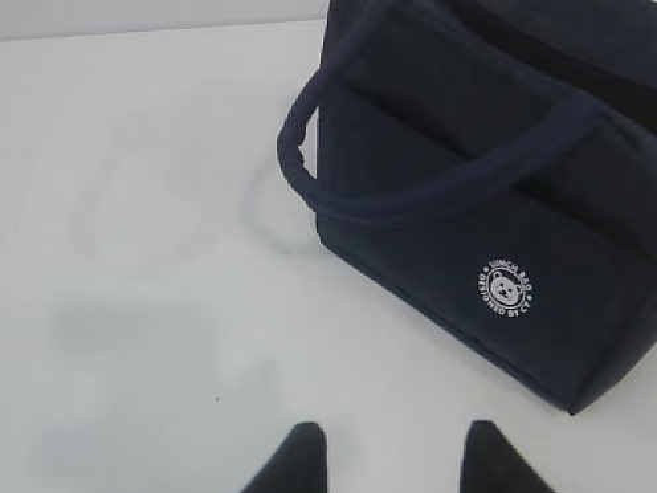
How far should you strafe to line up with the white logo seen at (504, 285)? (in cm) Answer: 7 right
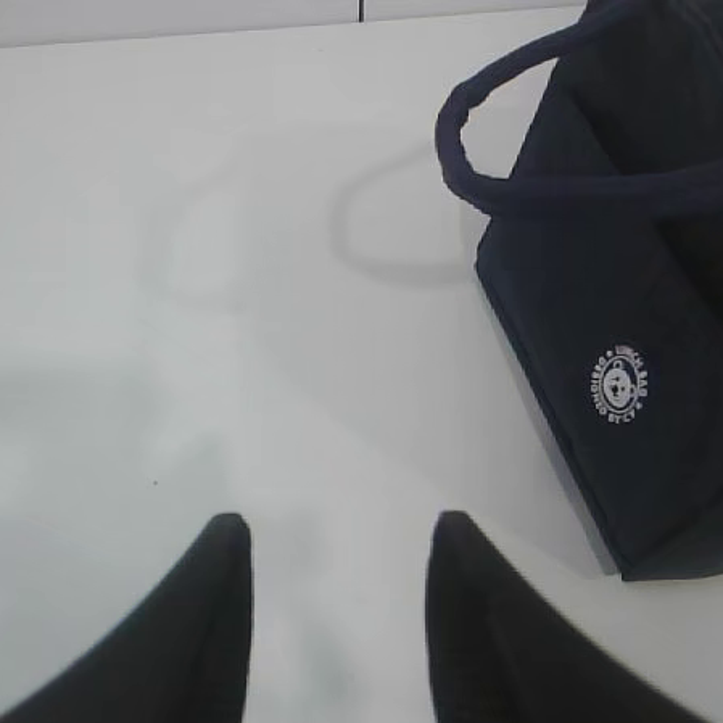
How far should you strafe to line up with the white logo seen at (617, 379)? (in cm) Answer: 12 right
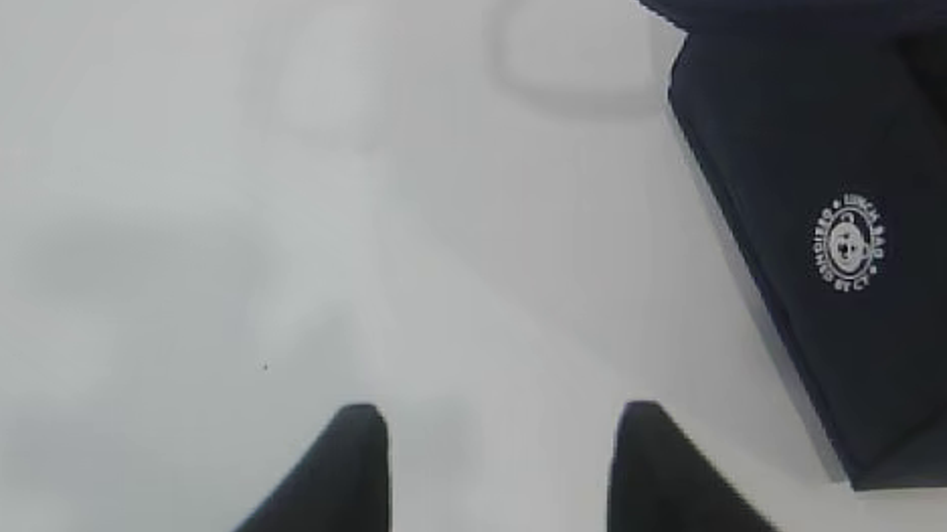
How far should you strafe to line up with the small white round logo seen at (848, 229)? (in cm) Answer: 12 right
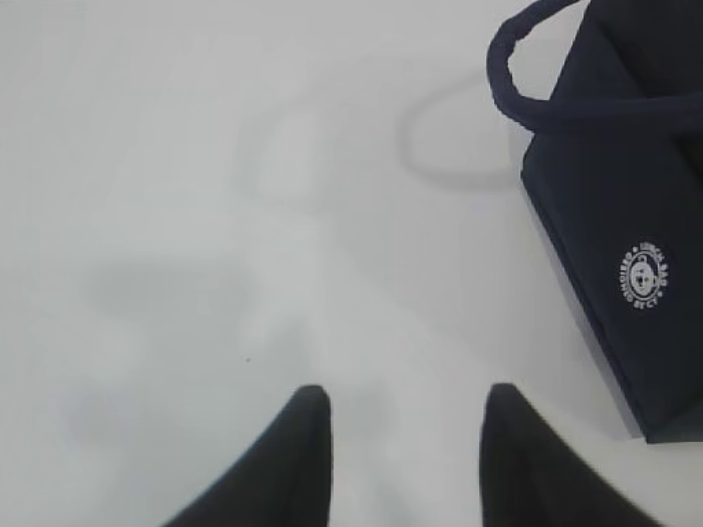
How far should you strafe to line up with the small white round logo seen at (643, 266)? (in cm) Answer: 12 right
